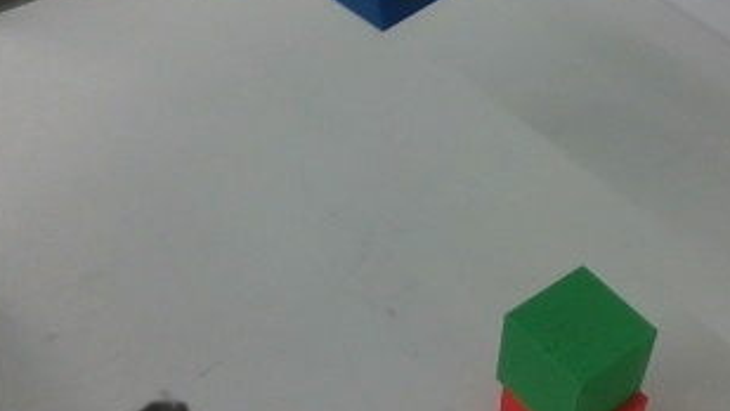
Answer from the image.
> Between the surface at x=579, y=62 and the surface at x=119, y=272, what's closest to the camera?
the surface at x=119, y=272
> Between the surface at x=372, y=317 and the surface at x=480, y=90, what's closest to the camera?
the surface at x=372, y=317
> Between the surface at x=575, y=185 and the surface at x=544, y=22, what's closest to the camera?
the surface at x=575, y=185
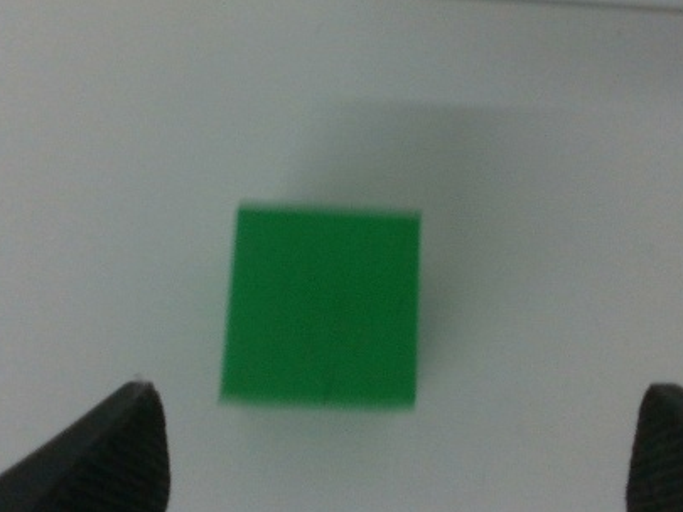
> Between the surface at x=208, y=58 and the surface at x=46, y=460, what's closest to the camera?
the surface at x=46, y=460
